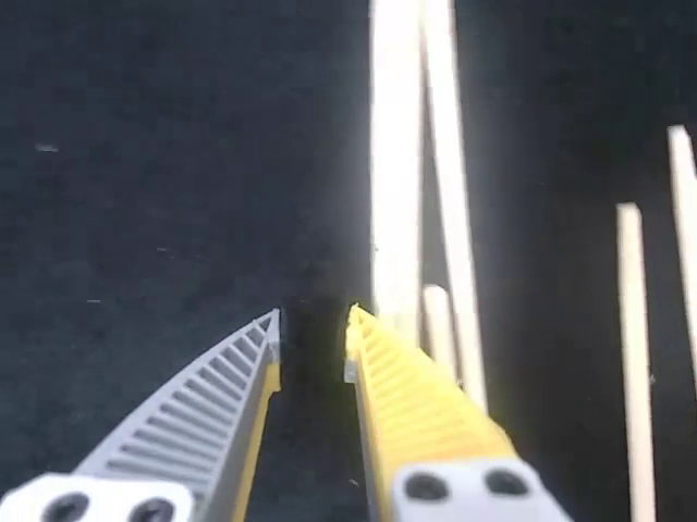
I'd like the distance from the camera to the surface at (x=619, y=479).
I'd estimate 5.7in.
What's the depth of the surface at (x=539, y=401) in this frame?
Around 5.7in.
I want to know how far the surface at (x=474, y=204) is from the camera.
5.6in.
